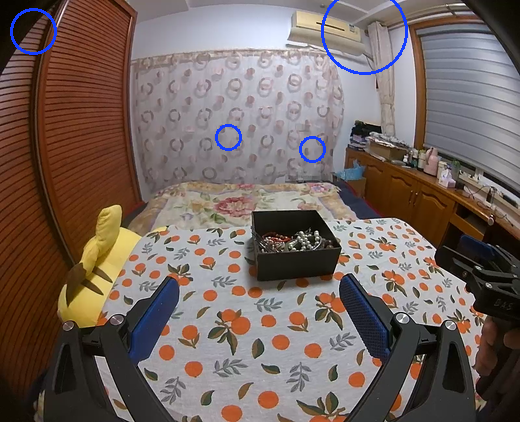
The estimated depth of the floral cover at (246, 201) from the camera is 126.0 cm.
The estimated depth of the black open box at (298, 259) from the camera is 28.1 cm.
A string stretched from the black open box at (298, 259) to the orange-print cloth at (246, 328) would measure 12.0 cm.
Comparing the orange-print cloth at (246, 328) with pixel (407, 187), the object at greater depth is pixel (407, 187).
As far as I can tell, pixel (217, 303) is 25.8 cm from the camera.
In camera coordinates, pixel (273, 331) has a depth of 22.1 cm.
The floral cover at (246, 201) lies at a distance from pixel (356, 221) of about 87.3 cm.
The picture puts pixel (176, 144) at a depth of 189.8 cm.
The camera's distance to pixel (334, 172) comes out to 230.8 cm.
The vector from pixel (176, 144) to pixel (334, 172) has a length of 187.0 cm.
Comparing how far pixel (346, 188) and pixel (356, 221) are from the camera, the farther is pixel (346, 188).
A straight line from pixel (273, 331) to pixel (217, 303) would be 8.7 cm long.
